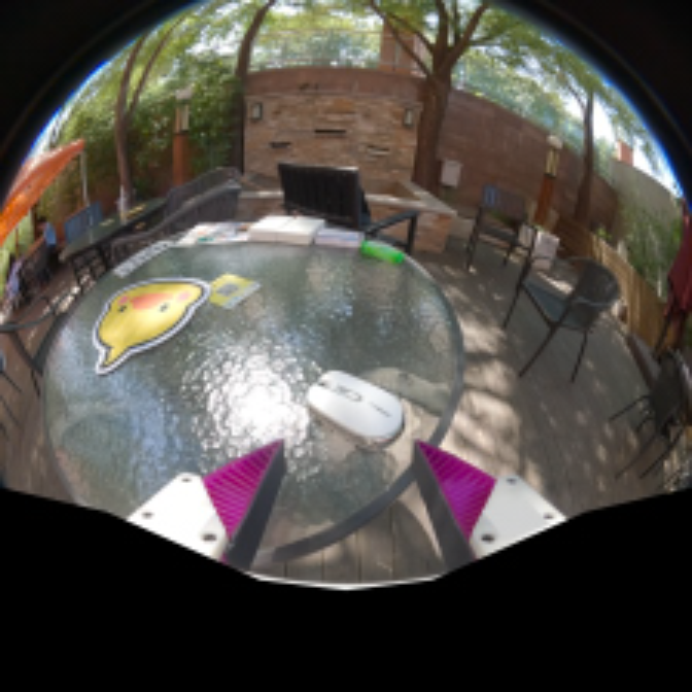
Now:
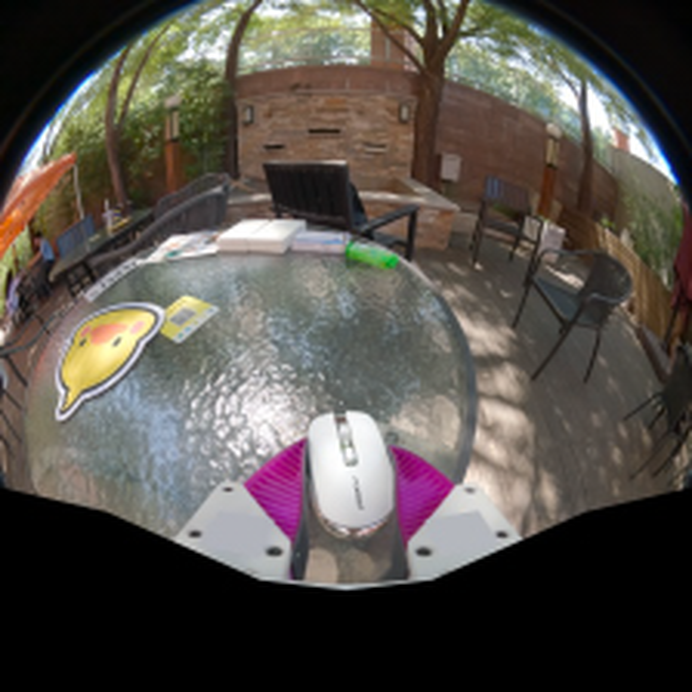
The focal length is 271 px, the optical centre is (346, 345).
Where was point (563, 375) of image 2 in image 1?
[550, 374]
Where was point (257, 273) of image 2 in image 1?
[286, 260]
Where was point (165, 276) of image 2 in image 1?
[200, 258]
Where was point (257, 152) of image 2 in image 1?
[263, 149]
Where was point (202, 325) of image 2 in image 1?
[247, 297]
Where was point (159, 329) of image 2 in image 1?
[206, 298]
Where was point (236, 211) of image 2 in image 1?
[243, 206]
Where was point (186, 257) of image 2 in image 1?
[218, 243]
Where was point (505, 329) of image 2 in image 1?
[495, 329]
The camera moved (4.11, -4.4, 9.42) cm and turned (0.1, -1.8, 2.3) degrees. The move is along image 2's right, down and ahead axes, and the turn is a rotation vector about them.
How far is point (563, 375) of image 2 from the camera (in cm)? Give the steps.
Same point in image 1: (550, 374)
Lens distortion: too large to triangulate
Depth ≈ 124.0 cm
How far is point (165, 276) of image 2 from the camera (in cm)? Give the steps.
Same point in image 1: (200, 258)
Lens distortion: too large to triangulate
Depth ≈ 41.2 cm
